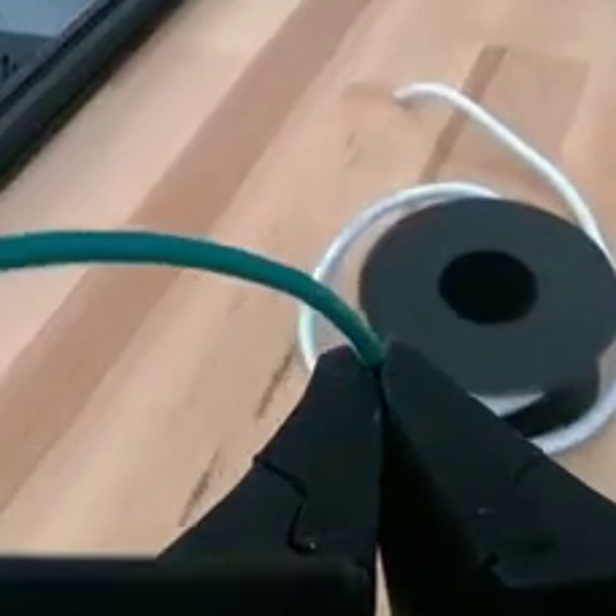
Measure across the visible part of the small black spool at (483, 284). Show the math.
Physical size: about 6.6 cm
Edges: (396, 224), (598, 363)
Size in pixels = sqrt((598 - 396)^2 + (363 - 224)^2) = 245 px
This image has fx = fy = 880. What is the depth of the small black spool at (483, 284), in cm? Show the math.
Depth = focal length * physical size / size in pixels = 880 * 6.6 / 245 = 23.7 cm
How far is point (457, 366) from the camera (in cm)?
21.4
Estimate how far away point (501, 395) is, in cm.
20.8
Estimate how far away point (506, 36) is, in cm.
36.6
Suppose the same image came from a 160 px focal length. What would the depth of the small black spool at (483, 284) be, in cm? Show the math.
Depth = focal length * physical size / size in pixels = 160 * 6.6 / 245 = 4.3 cm
